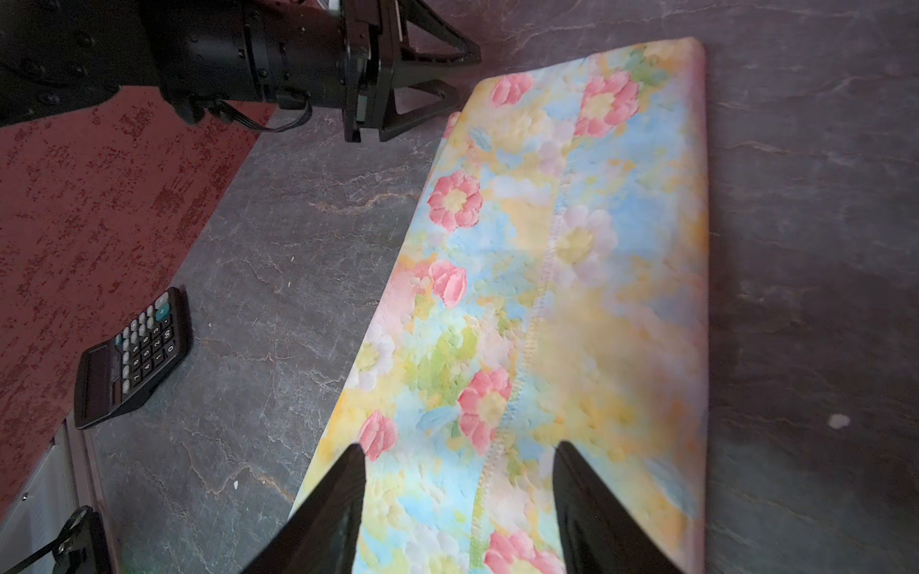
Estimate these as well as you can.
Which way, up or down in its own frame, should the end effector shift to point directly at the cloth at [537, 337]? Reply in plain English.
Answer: Go down.
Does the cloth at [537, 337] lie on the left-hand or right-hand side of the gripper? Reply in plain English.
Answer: Pretty sure it's right.
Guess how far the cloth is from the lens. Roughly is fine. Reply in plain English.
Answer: The camera is 184mm from the cloth.
